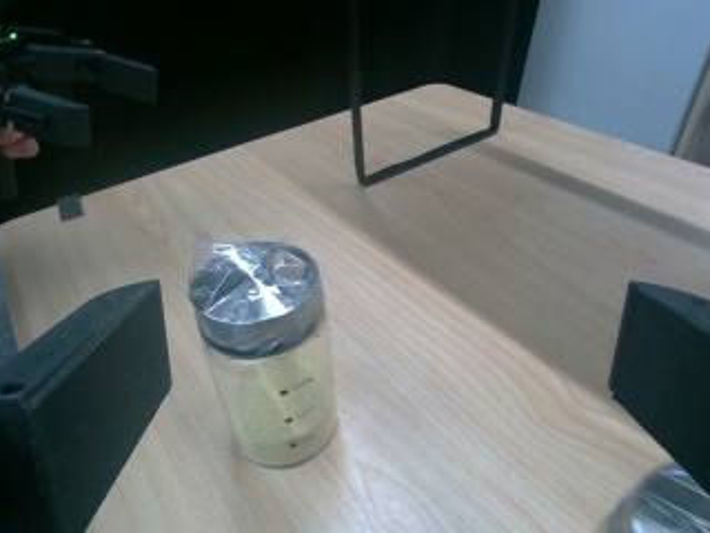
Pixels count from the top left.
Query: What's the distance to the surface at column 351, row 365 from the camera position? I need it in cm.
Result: 35.7 cm
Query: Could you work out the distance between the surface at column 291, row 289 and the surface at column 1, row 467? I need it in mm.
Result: 195 mm
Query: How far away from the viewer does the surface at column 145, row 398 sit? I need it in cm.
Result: 8.5 cm
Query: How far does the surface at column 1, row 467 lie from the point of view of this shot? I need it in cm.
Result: 5.9 cm
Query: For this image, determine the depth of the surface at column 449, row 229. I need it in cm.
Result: 49.5 cm
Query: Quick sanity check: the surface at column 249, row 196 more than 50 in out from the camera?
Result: No
